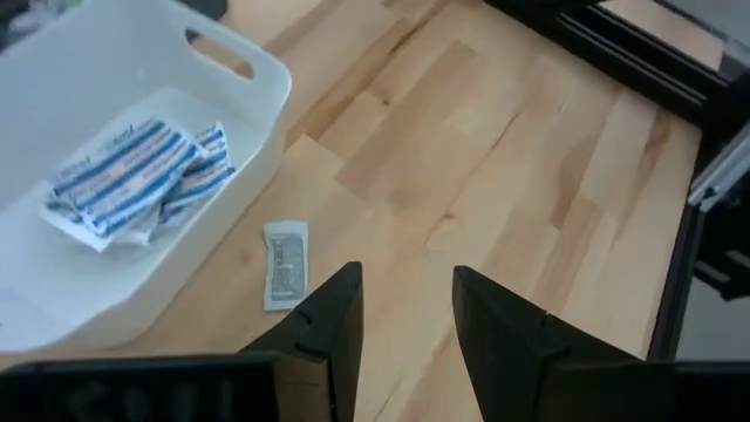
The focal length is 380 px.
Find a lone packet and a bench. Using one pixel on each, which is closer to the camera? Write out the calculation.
Lone packet: at (285, 264), depth ~ 26.2 cm
Bench: at (492, 152), depth ~ 34.2 cm
Comparison: 26.2 < 34.2
Answer: lone packet
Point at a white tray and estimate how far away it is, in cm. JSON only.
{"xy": [253, 87], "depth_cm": 26.2}
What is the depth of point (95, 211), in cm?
22.6
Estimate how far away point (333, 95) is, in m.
0.337
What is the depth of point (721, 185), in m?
0.359
